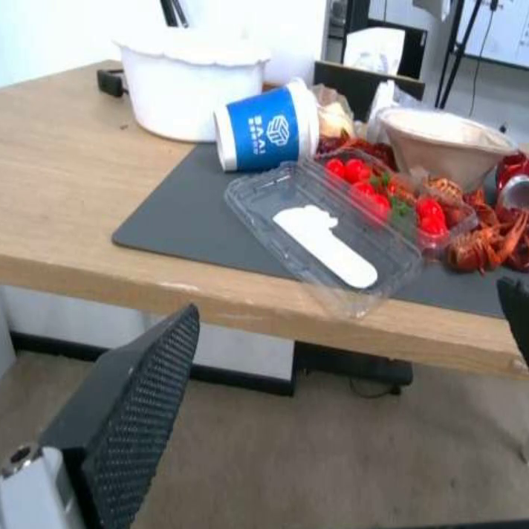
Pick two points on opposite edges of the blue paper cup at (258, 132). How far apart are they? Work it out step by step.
Actual size: about 12.3 cm
Edges: (218, 146), (317, 113)
Size in pixels = sqrt((317 - 218)^2 + (146 - 113)^2) = 104 px
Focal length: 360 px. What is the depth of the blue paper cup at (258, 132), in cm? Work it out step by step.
Depth = focal length * actual size / size in pixels = 360 * 12.3 / 104 = 42.6 cm
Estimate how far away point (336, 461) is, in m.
1.044
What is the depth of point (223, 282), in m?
0.282
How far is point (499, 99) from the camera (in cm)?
273.1
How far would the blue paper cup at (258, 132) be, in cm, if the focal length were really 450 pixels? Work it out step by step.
Depth = focal length * actual size / size in pixels = 450 * 12.3 / 104 = 53.2 cm
